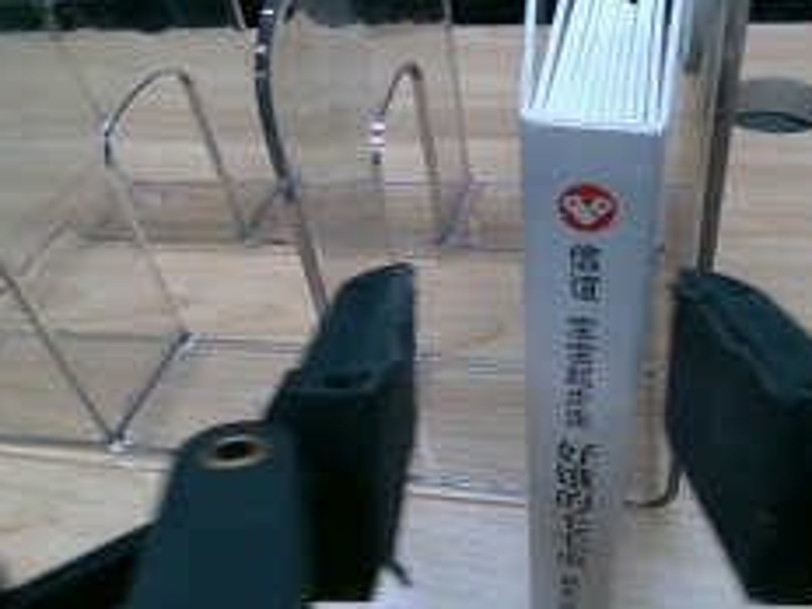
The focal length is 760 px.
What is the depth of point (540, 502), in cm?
12.4
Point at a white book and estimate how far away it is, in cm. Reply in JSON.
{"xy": [582, 169], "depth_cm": 9.0}
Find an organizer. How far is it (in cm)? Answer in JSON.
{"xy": [64, 288], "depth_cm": 19.7}
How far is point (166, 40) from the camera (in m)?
0.235
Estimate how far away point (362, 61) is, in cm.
18.2
